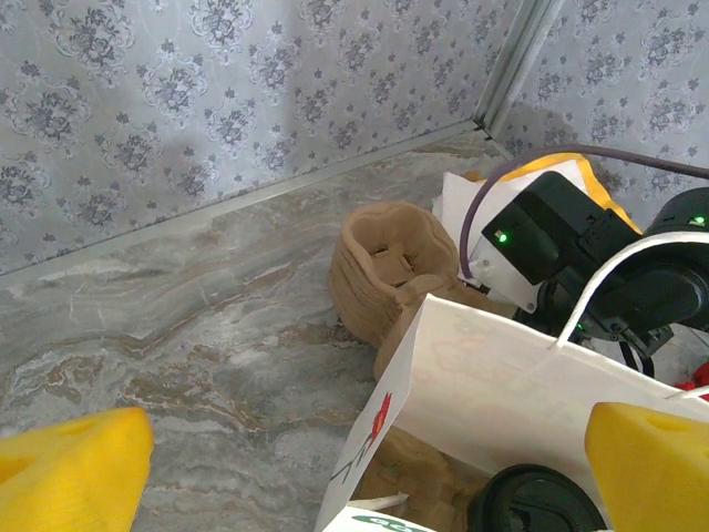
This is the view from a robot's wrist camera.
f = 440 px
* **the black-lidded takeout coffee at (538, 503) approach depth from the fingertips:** 128mm
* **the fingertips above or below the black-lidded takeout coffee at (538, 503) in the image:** Above
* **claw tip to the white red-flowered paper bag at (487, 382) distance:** 205mm
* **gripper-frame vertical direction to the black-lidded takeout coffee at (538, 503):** Down
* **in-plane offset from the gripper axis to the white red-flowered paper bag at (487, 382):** Right: 79mm; down: 115mm
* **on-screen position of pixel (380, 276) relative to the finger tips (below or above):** Above
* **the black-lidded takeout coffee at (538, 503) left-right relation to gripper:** Right
